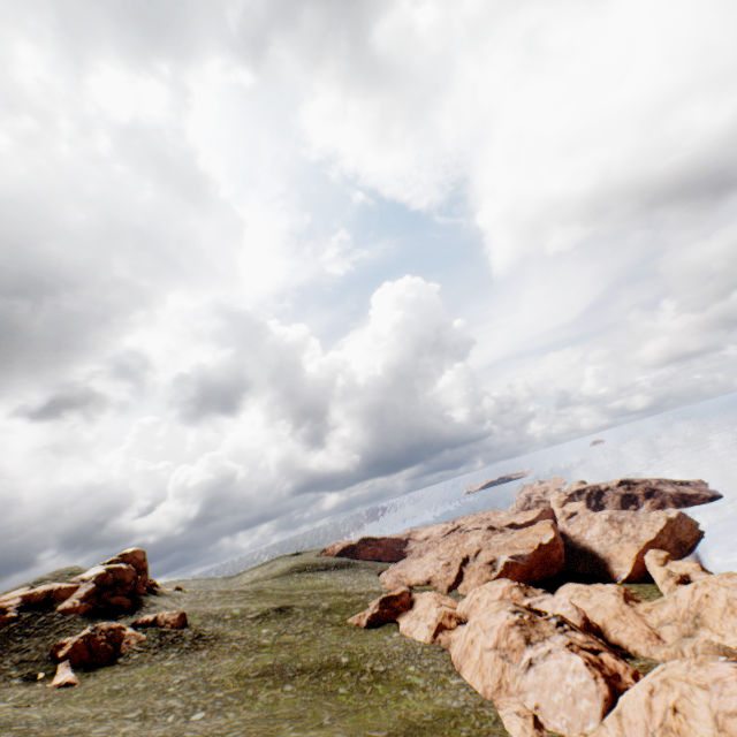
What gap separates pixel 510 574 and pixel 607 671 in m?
37.0

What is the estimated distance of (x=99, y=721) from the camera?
26.2 meters

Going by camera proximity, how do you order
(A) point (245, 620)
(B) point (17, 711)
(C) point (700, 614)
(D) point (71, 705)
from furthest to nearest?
(A) point (245, 620) → (C) point (700, 614) → (D) point (71, 705) → (B) point (17, 711)

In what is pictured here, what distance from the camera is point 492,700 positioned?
30672 millimetres

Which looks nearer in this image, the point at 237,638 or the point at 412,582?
the point at 237,638

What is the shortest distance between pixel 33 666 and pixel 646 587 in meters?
84.1

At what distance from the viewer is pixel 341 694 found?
3212cm

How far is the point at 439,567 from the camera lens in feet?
247

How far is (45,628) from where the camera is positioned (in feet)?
136

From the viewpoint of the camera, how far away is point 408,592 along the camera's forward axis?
61812 mm

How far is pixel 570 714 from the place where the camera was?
26.4m

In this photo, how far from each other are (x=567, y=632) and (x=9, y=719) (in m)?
41.8

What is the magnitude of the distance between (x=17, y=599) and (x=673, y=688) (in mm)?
65304

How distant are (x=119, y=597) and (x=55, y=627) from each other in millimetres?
6927

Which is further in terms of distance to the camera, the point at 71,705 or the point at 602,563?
the point at 602,563

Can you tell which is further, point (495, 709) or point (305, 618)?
point (305, 618)

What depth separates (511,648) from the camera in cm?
3253

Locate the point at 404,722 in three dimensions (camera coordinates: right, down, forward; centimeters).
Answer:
(265, 2592, 2697)

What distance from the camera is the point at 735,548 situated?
68.2 metres

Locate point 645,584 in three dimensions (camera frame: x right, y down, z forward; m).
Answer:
(47.77, 37.24, 63.56)

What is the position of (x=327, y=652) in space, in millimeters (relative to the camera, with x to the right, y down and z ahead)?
(-4490, 31174, 40469)

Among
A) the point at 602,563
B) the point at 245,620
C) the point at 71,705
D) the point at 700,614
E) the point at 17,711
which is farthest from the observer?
the point at 602,563

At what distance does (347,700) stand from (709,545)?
80965mm
